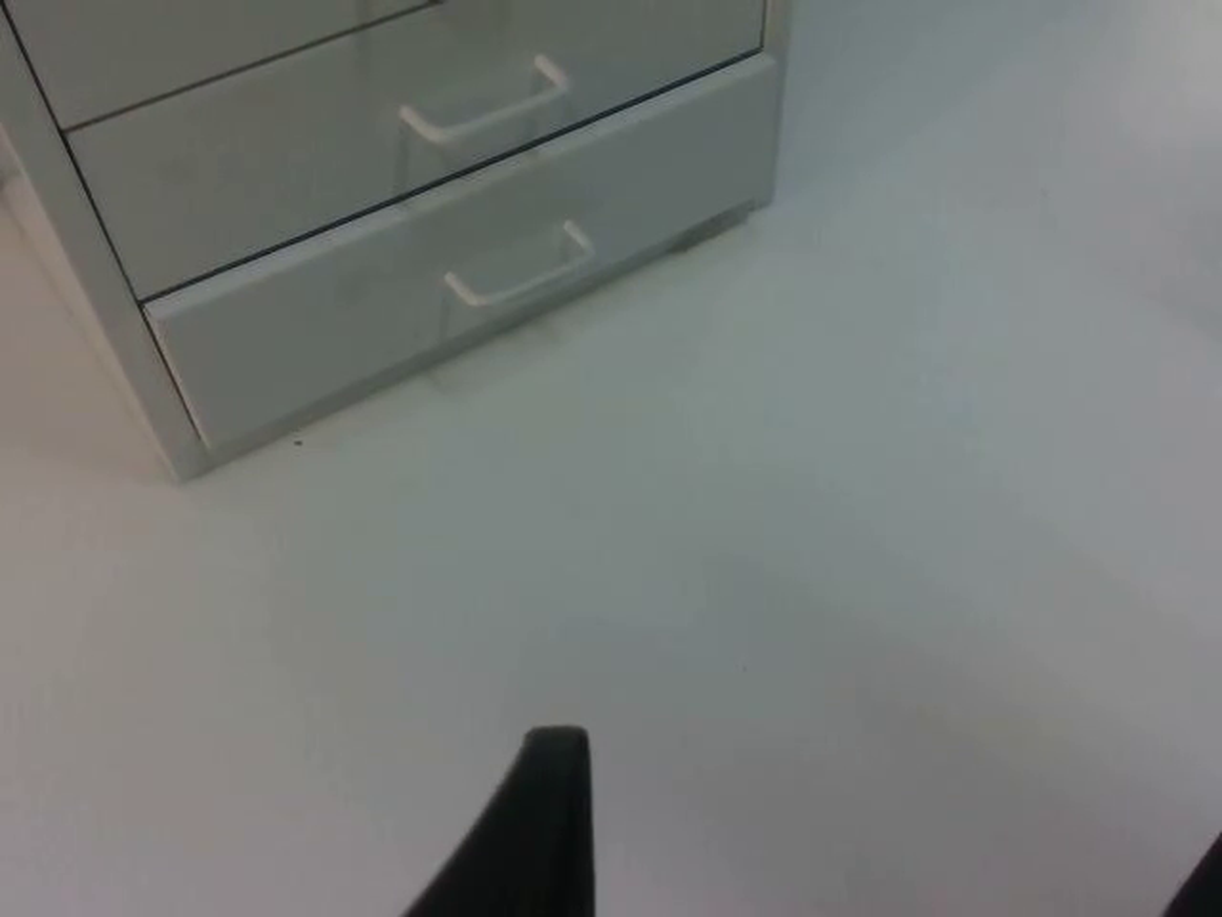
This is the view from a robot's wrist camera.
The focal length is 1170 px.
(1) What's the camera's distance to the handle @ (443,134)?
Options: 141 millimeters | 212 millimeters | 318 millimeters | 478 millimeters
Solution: 478 millimeters
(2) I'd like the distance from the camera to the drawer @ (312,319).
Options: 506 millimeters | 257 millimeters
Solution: 506 millimeters
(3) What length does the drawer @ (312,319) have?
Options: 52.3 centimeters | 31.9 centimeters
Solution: 31.9 centimeters
